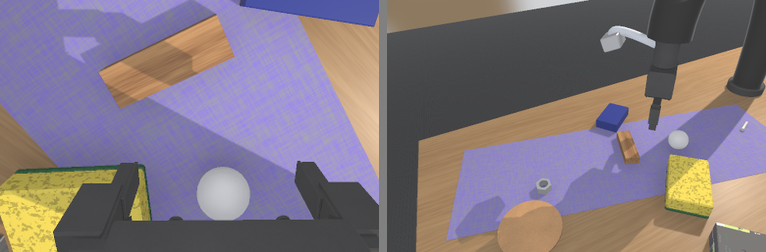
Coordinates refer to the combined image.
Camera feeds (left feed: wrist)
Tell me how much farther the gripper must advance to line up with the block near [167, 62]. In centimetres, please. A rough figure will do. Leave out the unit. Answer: 6
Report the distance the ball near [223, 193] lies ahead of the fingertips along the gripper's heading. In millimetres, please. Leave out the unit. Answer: 40
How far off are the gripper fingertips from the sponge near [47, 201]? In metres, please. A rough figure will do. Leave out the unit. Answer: 0.14
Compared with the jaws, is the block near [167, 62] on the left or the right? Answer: left
